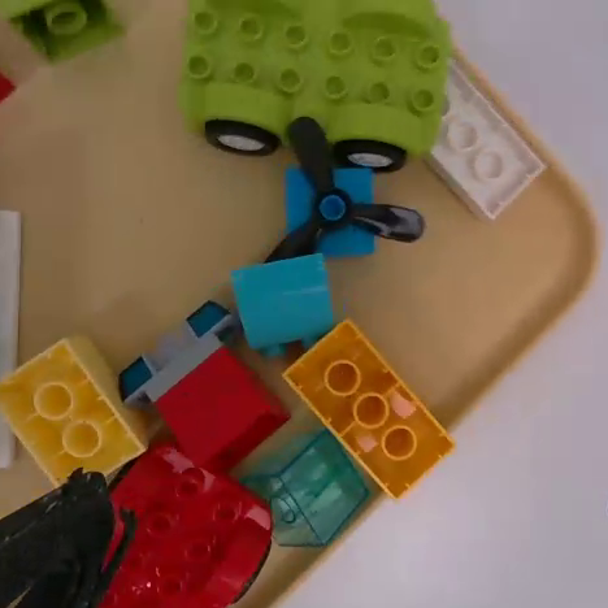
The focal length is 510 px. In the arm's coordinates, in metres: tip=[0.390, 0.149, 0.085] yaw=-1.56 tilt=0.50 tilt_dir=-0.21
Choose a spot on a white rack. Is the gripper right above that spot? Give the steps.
White rack: at (0, 333)
Where the gripper would land: (327, 420)
Offset right in the picture ≈ -0.121 m
Offset up in the picture ≈ 0.032 m
Picture right, in the arm's axes = (cos(yaw), sin(yaw)) = (cos(-1.56), sin(-1.56)) = (0.011, -1.000)
Picture up, in the arm's axes = (-sin(yaw), cos(yaw)) = (1.000, 0.011)
Move = offset right * picture right + offset up * picture up = -0.121 * (0.011, -1.000) + 0.032 * (1.000, 0.011) = (0.031, 0.121) m
New position = tip + move = (0.390, 0.149) + (0.031, 0.121) = (0.421, 0.270) m
Distance to move = sqrt(0.031^2 + 0.121^2) = 0.125 m
Lined up (within 0.02 m)? 0.125 >= 0.02, so no
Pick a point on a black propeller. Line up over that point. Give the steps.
Black propeller: at (331, 207)
Where the gripper would land: (327, 420)
Offset right in the picture ≈ 0.002 m
Offset up in the picture ≈ 0.076 m
Picture right, in the arm's axes = (cos(yaw), sin(yaw)) = (cos(-1.56), sin(-1.56)) = (0.011, -1.000)
Picture up, in the arm's axes = (-sin(yaw), cos(yaw)) = (1.000, 0.011)
Move = offset right * picture right + offset up * picture up = 0.002 * (0.011, -1.000) + 0.076 * (1.000, 0.011) = (0.076, -0.001) m
New position = tip + move = (0.390, 0.149) + (0.076, -0.001) = (0.466, 0.148) m
Distance to move = sqrt(0.076^2 + (-0.001)^2) = 0.076 m
Lined up before moving (within 0.02 m)? 0.076 >= 0.02, so no
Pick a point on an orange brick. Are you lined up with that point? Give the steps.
Orange brick: at (370, 407)
Where the gripper would land: (327, 420)
Offset right in the picture ≈ 0.016 m
Offset up in the picture ≈ 0.004 m
Picture right, in the arm's axes = (cos(yaw), sin(yaw)) = (cos(-1.56), sin(-1.56)) = (0.011, -1.000)
Picture up, in the arm's axes = (-sin(yaw), cos(yaw)) = (1.000, 0.011)
Move = offset right * picture right + offset up * picture up = 0.016 * (0.011, -1.000) + 0.004 * (1.000, 0.011) = (0.004, -0.016) m
New position = tip + move = (0.390, 0.149) + (0.004, -0.016) = (0.394, 0.133) m
Distance to move = sqrt(0.004^2 + (-0.016)^2) = 0.016 m
Lined up (within 0.02 m)? 0.016 < 0.02, so yes
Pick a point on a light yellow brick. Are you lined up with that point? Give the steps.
Light yellow brick: at (66, 413)
Where the gripper would land: (327, 420)
Offset right in the picture ≈ -0.090 m
Offset up in the picture ≈ 0.004 m
Picture right, in the arm's axes = (cos(yaw), sin(yaw)) = (cos(-1.56), sin(-1.56)) = (0.011, -1.000)
Picture up, in the arm's axes = (-sin(yaw), cos(yaw)) = (1.000, 0.011)
Move = offset right * picture right + offset up * picture up = -0.090 * (0.011, -1.000) + 0.004 * (1.000, 0.011) = (0.003, 0.090) m
New position = tip + move = (0.390, 0.149) + (0.003, 0.090) = (0.393, 0.239) m
Distance to move = sqrt(0.003^2 + 0.090^2) = 0.090 m
Lined up (within 0.02 m)? 0.090 >= 0.02, so no
